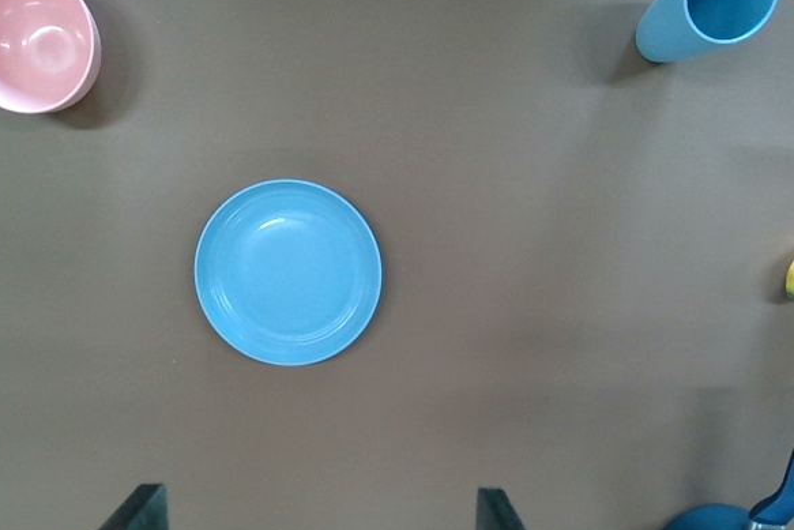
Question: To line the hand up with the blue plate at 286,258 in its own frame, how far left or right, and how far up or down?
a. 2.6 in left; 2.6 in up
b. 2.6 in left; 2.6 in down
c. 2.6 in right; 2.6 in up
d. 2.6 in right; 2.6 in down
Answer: a

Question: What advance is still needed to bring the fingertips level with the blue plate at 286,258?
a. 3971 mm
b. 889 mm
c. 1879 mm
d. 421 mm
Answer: d

